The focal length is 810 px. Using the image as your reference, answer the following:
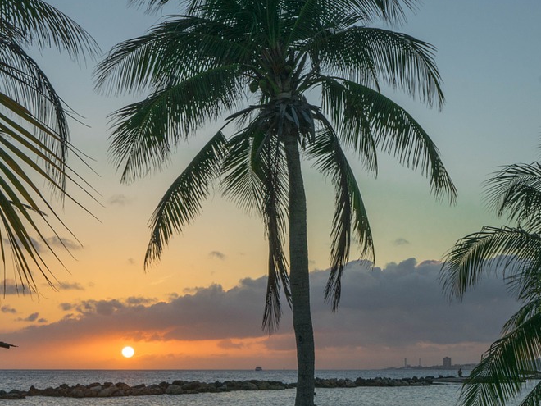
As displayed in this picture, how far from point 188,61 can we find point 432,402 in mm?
48671

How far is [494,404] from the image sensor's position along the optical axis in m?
13.6

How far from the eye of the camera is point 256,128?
11538 mm

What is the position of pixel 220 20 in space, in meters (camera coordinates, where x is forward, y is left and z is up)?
(11.68, 0.72, 2.60)

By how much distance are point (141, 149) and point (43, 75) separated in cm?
408

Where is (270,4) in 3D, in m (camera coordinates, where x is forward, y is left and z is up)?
(11.35, 0.00, 2.74)

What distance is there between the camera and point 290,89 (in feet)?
38.6

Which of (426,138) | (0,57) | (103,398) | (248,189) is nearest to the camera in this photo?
(0,57)

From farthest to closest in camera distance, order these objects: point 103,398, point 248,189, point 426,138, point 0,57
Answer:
point 103,398
point 248,189
point 426,138
point 0,57

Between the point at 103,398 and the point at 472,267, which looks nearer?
the point at 472,267

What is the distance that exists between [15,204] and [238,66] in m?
9.95

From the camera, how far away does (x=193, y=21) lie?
11.7m

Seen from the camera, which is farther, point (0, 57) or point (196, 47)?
point (196, 47)

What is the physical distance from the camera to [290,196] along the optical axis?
11697mm

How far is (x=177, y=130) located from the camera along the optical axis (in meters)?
11.7

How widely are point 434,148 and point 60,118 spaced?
5930 millimetres

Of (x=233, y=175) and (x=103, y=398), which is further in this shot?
(x=103, y=398)

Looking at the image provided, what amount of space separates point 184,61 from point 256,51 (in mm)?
1052

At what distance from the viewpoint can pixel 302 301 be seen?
37.3ft

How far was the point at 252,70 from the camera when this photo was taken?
11891mm

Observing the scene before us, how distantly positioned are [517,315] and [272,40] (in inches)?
264

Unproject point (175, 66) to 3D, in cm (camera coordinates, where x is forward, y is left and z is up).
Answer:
(1192, 140, 200)

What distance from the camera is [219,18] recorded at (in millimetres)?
11662
